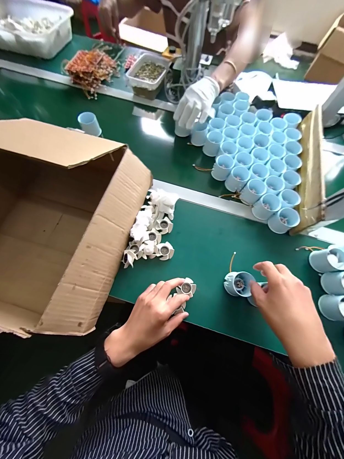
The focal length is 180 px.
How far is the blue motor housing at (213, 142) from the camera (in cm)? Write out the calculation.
Opposite edges: (218, 131), (206, 155)
Physical span ≈ 8.7 cm
Span in pixels = √((218 − 206)² + (155 − 131)²) = 27 px
Distance = focal length × physical span / span in pixels = 180 × 8.7 / 27 = 58.0 cm
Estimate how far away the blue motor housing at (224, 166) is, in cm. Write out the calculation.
Opposite edges: (228, 154), (217, 180)
Physical span ≈ 8.3 cm
Span in pixels = √((228 − 217)² + (180 − 154)²) = 28 px
Distance = focal length × physical span / span in pixels = 180 × 8.3 / 28 = 53.4 cm
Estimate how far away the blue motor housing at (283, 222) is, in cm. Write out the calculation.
Opposite edges: (269, 229), (297, 212)
Physical span ≈ 8.6 cm
Span in pixels = √((297 − 269)² + (229 − 212)²) = 33 px
Distance = focal length × physical span / span in pixels = 180 × 8.6 / 33 = 46.9 cm
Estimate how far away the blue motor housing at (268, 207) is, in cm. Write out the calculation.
Opposite edges: (254, 217), (278, 196)
Physical span ≈ 8.4 cm
Span in pixels = √((278 − 254)² + (217 − 196)²) = 32 px
Distance = focal length × physical span / span in pixels = 180 × 8.4 / 32 = 47.2 cm
